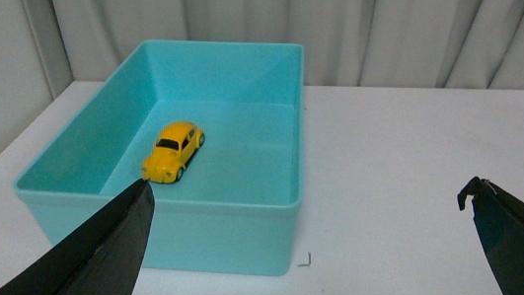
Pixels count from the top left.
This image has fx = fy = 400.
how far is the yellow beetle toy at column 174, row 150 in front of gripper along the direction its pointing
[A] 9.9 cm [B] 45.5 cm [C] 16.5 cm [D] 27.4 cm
[D] 27.4 cm
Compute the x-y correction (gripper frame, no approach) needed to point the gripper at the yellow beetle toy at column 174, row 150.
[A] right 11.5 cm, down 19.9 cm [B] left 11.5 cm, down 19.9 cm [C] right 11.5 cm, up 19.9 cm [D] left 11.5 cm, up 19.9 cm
[B] left 11.5 cm, down 19.9 cm
